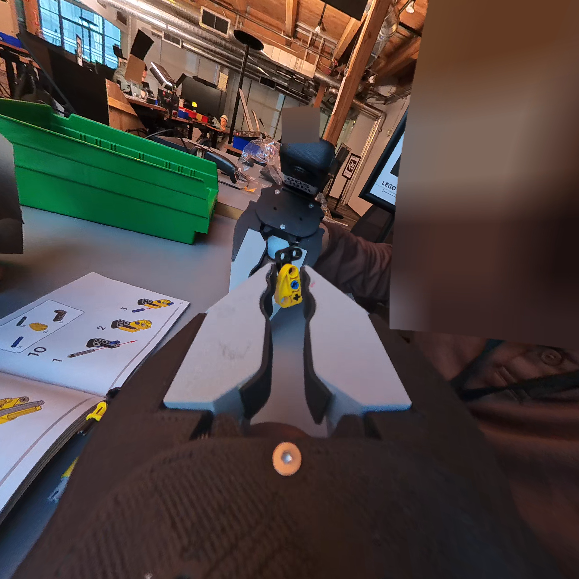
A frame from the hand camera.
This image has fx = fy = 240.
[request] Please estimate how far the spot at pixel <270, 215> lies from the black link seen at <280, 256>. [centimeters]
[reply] ~12.4 centimeters
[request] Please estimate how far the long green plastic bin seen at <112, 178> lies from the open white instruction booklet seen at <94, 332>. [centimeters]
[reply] ~22.2 centimeters
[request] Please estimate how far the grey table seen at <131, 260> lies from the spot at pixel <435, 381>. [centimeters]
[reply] ~33.0 centimeters
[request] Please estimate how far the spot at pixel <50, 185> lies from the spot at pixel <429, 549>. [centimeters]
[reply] ~45.3 centimeters
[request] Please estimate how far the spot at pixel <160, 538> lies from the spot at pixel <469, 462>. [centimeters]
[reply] ~6.2 centimeters
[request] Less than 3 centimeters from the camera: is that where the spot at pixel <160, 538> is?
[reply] no
